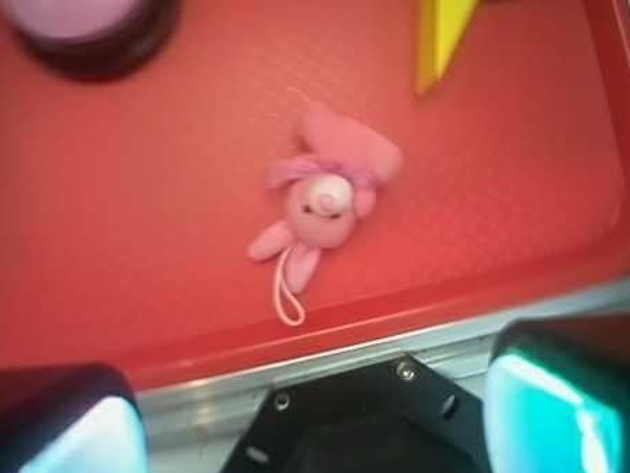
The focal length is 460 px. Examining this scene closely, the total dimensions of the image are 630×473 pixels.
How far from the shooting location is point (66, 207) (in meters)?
0.224

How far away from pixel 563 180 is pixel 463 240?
0.066 metres

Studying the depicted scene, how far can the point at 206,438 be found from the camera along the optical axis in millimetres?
223

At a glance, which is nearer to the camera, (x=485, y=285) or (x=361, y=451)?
(x=361, y=451)

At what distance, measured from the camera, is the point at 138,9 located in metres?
0.206

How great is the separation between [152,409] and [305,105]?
0.168 meters

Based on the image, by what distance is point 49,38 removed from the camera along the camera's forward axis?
0.200 m

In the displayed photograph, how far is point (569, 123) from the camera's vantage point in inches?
9.60

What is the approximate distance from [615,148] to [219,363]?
0.240 metres

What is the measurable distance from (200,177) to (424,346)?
0.138 metres

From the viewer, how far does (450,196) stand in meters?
0.237

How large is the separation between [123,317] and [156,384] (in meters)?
0.036

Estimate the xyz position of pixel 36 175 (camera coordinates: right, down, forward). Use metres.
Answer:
(-0.138, -0.030, 0.224)

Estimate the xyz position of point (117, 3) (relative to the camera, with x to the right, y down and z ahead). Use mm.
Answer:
(-89, -105, 200)

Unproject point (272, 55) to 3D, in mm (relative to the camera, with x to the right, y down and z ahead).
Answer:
(-22, -92, 232)

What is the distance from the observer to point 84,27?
0.656 ft

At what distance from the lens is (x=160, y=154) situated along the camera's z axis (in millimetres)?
228

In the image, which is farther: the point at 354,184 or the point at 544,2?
the point at 544,2

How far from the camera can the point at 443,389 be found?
8.41 inches

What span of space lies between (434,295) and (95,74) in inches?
7.93

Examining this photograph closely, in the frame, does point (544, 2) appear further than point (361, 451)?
Yes
